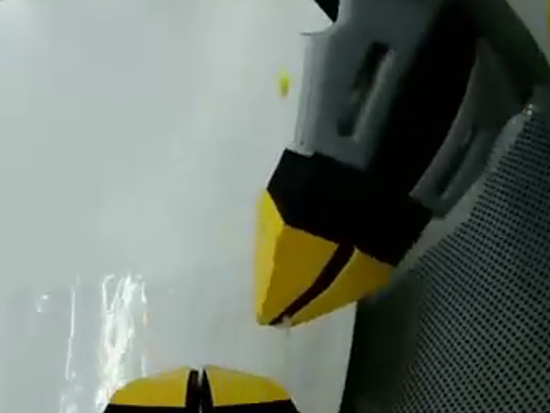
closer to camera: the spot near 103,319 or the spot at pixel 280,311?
the spot at pixel 280,311
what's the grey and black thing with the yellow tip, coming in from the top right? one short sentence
It looks like another robot gripper with yellow fingertips.
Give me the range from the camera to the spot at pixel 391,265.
124 mm
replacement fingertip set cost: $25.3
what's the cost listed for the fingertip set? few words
$25.3 per set
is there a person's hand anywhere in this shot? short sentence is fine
No, there's no hand in view.
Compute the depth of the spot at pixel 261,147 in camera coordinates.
300 mm
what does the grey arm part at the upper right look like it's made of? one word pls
Plastic
